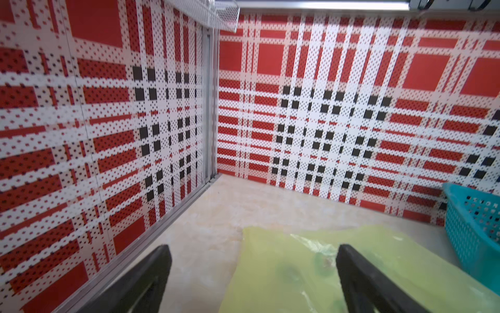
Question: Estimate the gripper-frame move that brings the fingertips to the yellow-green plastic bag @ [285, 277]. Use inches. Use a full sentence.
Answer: I can touch the yellow-green plastic bag with my fingertips by moving 2.1in right, 8.3in down and 4.3in forward.

